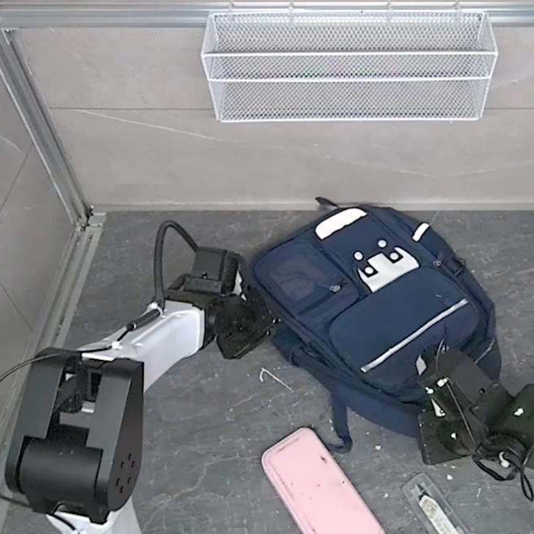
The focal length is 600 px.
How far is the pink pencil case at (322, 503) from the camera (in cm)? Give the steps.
Edges: (295, 521), (349, 485)
Physical size ≈ 8.8 cm
Size in pixels = √((349 − 295)² + (521 − 485)²) = 65 px
Distance = focal length × physical size / size in pixels = 600 × 8.8 / 65 = 81.2 cm
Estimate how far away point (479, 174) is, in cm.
120.9
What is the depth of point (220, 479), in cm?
88.3
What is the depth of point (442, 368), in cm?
66.8
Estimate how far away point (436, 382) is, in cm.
66.9
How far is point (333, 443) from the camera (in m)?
0.908
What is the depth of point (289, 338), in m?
0.964
